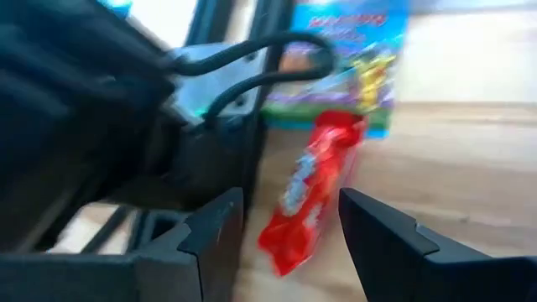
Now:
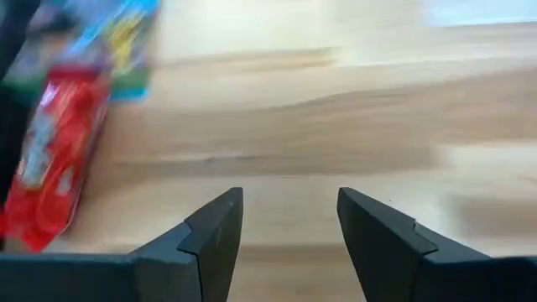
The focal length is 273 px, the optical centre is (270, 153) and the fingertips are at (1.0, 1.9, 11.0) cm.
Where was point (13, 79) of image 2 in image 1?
[268, 106]
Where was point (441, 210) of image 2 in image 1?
out of view
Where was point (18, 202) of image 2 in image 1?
[275, 227]
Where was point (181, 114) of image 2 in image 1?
[428, 163]
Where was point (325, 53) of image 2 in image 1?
out of view
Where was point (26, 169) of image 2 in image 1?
[287, 198]
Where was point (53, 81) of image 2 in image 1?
[320, 122]
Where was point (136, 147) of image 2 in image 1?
[375, 190]
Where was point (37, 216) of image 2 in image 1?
[287, 243]
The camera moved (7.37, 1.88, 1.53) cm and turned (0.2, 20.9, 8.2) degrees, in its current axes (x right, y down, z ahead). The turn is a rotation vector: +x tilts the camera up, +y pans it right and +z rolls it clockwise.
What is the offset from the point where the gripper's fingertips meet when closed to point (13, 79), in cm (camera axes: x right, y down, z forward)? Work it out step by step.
Match in image 1: (268, 106)
Lens distortion: small
Without the rotation = (268, 106) rotated by (-0.2, -20.9, -8.2) degrees = (156, 112)
Disparity in x = 156 − 13 = 143 px
Pixels from centre = 156 − 270 = -114 px
Depth = (focal length × move right − pixels from centre × move ahead) ÷ disparity = (273 × 7.37 − (-114) × 1.53) ÷ 143 = (2012.01 − (-174.42)) ÷ 143 = 2186.43 ÷ 143 = 15.3 cm
Right of the camera ≈ -14.6 cm
Down from the camera ≈ -4.2 cm
From the fingertips = (right, down, depth) − fingertips = (-14.6, -4.2, 15.3) − (1.0, 1.9, 11.0) = (-15.6, -6.1, 4.3) cm
Would the fingertips close on that exact spot? no
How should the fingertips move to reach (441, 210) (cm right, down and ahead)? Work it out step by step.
Match in image 1: out of view, so can't triangulate
Depth by eye ≈ 12.1 cm
Right of the camera = (x − centre x) × depth ÷ focal length = (441 − 270) × 12.1 ÷ 273 = 7.6 cm
Down from the camera = (y − centre y) × depth ÷ focal length = (210 − 153) × 12.1 ÷ 273 = 2.5 cm
From the fingertips = (right, down, depth) − fingertips = (7.6, 2.5, 12.1) − (1.0, 1.9, 11.0) = (6.6, 0.6, 1.1) cm
Would the fingertips close on that exact spot? no
